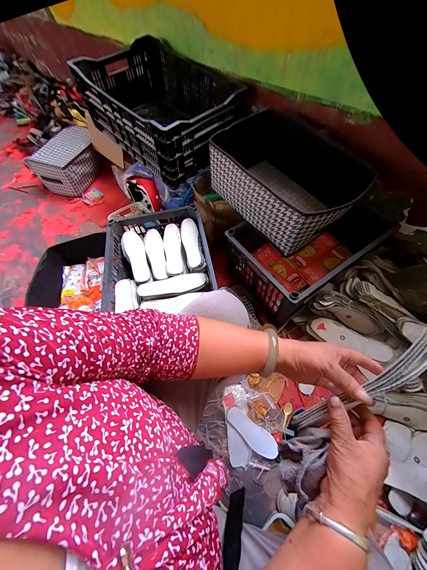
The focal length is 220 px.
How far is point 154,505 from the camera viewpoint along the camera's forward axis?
0.613ft

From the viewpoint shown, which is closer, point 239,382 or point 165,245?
point 239,382

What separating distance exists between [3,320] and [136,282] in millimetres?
590

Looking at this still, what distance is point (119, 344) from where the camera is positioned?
0.255m

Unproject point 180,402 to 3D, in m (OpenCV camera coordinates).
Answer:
(-0.062, 0.218, 0.400)

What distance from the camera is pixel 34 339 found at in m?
0.181

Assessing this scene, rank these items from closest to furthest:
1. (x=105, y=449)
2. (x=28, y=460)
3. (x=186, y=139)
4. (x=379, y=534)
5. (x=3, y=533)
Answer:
(x=3, y=533) < (x=28, y=460) < (x=105, y=449) < (x=379, y=534) < (x=186, y=139)

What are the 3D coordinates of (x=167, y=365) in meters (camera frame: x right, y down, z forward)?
(-0.066, 0.115, 0.307)

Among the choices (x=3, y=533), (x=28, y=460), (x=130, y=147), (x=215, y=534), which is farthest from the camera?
(x=130, y=147)

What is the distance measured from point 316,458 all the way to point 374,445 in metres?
0.070

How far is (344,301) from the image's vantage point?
68.3 cm

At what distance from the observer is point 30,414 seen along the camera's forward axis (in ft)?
0.504

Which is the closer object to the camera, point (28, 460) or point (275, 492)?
point (28, 460)

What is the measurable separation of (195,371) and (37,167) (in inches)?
64.81

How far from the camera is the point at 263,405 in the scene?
0.699 meters

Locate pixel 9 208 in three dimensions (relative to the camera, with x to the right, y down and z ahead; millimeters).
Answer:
(-1322, -493, 1391)

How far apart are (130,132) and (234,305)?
870 millimetres

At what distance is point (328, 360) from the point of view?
291 mm

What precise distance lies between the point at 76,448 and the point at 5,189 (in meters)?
2.149

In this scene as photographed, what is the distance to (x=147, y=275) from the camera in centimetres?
82.6

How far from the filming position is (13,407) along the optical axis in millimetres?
147

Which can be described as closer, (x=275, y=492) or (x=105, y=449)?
(x=105, y=449)

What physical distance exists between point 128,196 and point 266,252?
0.828 m
